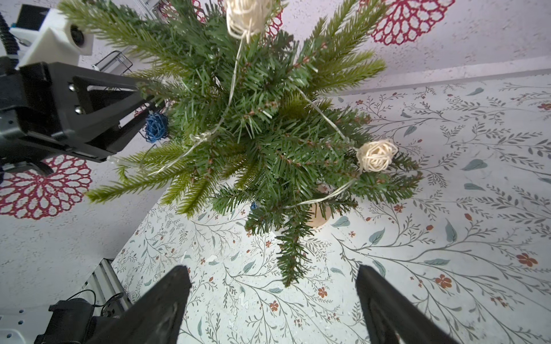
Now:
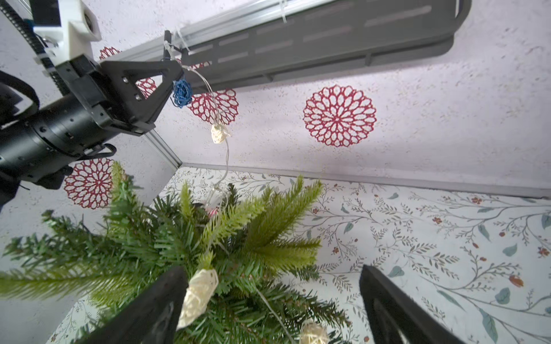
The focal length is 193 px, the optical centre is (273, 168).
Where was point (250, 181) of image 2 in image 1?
hidden
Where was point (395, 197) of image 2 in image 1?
[478, 93]
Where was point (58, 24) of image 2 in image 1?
moved
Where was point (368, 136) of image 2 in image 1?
[446, 16]
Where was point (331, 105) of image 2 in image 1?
out of view
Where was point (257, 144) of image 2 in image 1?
hidden
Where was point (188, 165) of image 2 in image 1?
hidden
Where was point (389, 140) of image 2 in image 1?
[476, 14]
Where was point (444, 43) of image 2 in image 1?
out of view
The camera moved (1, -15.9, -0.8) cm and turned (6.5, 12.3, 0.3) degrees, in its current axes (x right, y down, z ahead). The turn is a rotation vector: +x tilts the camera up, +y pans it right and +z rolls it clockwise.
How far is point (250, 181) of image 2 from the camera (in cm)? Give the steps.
In image 1: hidden, so can't triangulate
Estimated depth ≈ 67.8 cm
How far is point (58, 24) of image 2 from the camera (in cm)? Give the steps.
In image 1: it moved, so can't triangulate
Estimated depth ≈ 20.7 cm
